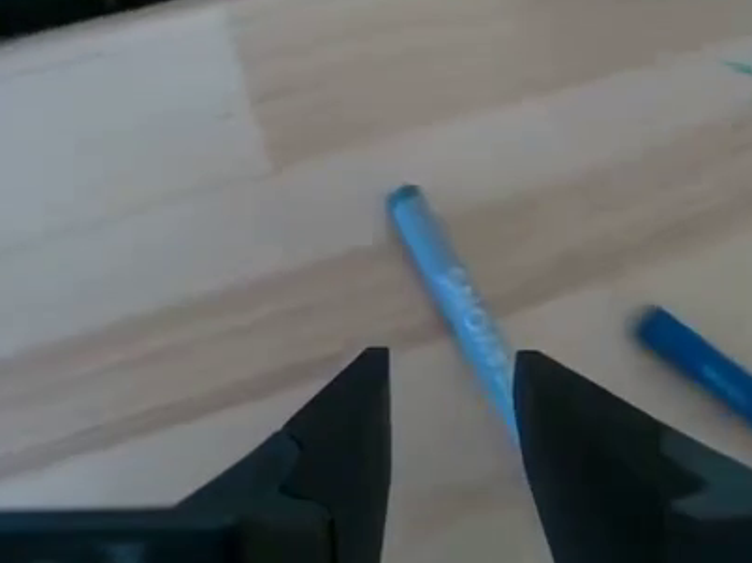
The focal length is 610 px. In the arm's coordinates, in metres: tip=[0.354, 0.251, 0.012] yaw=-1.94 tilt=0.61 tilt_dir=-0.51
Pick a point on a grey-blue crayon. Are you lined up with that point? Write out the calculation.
Grey-blue crayon: at (487, 354)
Spot straight below the gripper: (444, 392)
Gap right in the picture ~ 0.008 m
Gap up in the picture ~ 0.007 m
Picture right, in the arm's axes = (cos(yaw), sin(yaw)) = (cos(-1.94), sin(-1.94)) = (-0.361, -0.933)
Picture up, in the arm's axes = (-sin(yaw), cos(yaw)) = (0.933, -0.361)
Move = gap right * picture right + gap up * picture up = 0.008 * (-0.361, -0.933) + 0.007 * (0.933, -0.361) = (0.004, -0.010) m
Target = tip + move = (0.354, 0.251) + (0.004, -0.010) = (0.358, 0.241) m
Distance to move = sqrt(0.004**2 + (-0.010)**2) = 0.011 m
Lined up (within 0.02 m)? 0.011 < 0.02, so yes
